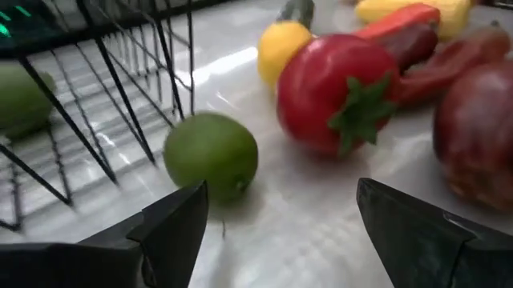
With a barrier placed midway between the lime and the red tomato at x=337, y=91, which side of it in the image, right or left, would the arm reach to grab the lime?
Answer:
left
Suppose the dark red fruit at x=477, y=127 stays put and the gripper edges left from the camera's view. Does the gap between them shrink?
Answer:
no
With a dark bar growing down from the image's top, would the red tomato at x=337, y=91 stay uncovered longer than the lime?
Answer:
no
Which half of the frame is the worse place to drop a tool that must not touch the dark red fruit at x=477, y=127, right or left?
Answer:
right
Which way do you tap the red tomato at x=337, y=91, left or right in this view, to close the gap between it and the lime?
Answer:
left
